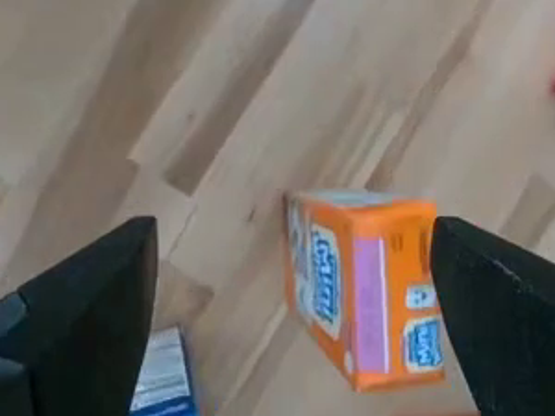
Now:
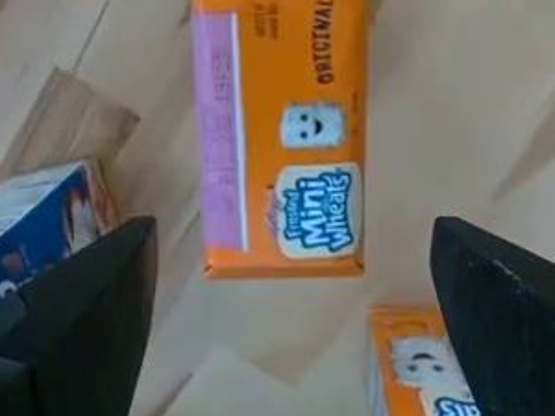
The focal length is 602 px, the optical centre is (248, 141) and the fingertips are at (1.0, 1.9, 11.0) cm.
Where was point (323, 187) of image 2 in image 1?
[427, 329]
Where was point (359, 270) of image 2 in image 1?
[440, 379]
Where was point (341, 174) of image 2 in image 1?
[435, 322]
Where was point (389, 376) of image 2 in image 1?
out of view
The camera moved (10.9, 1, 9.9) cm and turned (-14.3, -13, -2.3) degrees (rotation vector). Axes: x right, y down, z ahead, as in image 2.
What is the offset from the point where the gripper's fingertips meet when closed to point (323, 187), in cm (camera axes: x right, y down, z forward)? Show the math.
Match in image 1: (427, 329)
Lens distortion: small
With the camera's turn undone = (427, 329) rotated by (14.3, 13, 2.3) degrees = (571, 193)
Parallax in x = 571 − 323 = 248 px
Pixels from centre = 571 − 248 = 323 px
Depth = (focal length × move right − pixels from centre × move ahead) ÷ parallax = (602 × 10.9 − 323 × 9.9) ÷ 248 = (6561.8 − 3197.7) ÷ 248 = 3364.1 ÷ 248 = 13.6 cm
Right of the camera = (x − centre x) × depth ÷ focal length = (323 − 248) × 13.6 ÷ 602 = 1.7 cm
Down from the camera = (y − centre y) × depth ÷ focal length = (187 − 141) × 13.6 ÷ 602 = 1.0 cm
Offset = (right, down, depth) − fingertips = (1.7, 1.0, 13.6) − (1.0, 1.9, 11.0) = (0.7, -0.9, 2.6) cm
Would closing now pinch that exact spot? no
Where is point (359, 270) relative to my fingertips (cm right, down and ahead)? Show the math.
Match in image 1: (440, 379)
Lens distortion: small
With the camera's turn undone = (440, 379) rotated by (14.3, 13, 2.3) degrees = (578, 243)
Parallax in x = 578 − 359 = 219 px
Pixels from centre = 578 − 248 = 330 px
Depth = (focal length × move right − pixels from centre × move ahead) ÷ parallax = (602 × 10.9 − 330 × 9.9) ÷ 219 = (6561.8 − 3267) ÷ 219 = 3294.8 ÷ 219 = 15.0 cm
Right of the camera = (x − centre x) × depth ÷ focal length = (359 − 248) × 15.0 ÷ 602 = 2.8 cm
Down from the camera = (y − centre y) × depth ÷ focal length = (270 − 141) × 15.0 ÷ 602 = 3.2 cm
Offset = (right, down, depth) − fingertips = (2.8, 3.2, 15.0) − (1.0, 1.9, 11.0) = (1.8, 1.3, 4.0) cm
Would closing now pinch that exact spot? no
